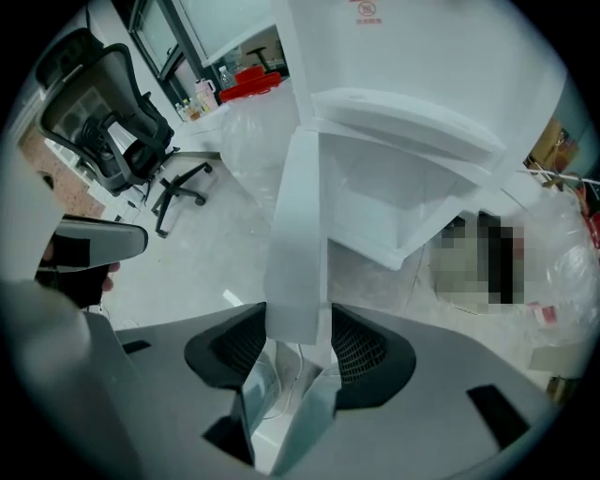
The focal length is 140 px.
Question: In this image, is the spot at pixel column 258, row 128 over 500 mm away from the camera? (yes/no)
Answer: no

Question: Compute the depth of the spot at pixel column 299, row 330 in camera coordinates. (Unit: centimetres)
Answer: 9.9 cm

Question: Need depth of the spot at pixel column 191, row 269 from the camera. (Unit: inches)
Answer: 23.2 in

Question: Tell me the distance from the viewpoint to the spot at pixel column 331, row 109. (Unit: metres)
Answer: 0.131 m

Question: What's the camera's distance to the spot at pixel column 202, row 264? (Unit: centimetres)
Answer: 59.0 cm

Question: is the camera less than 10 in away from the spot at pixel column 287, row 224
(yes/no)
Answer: yes

